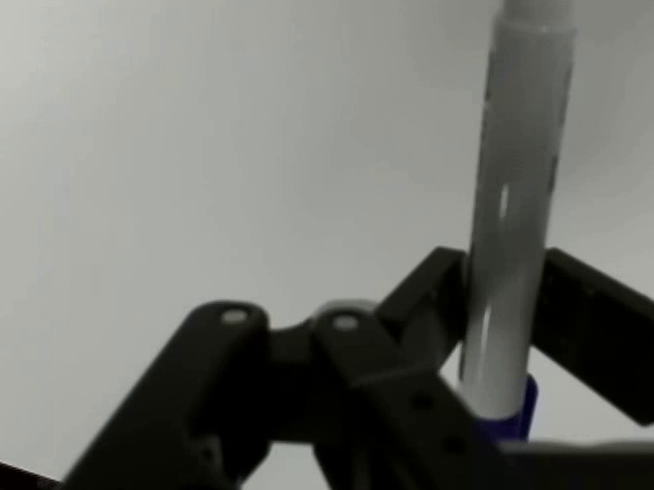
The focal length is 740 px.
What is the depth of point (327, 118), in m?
0.31
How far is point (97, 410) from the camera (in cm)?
48.1
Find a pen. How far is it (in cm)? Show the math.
Position in the image: (514, 203)
Edge pixels: (473, 206), (549, 216)
Apparent size = √((549 − 473)² + (216 − 206)²) = 77 px
Actual size ≈ 1.6 cm
Distance from the camera = focal length × actual size / apparent size = 740 × 1.6 / 77 = 15.4 cm
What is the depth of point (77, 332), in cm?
42.7
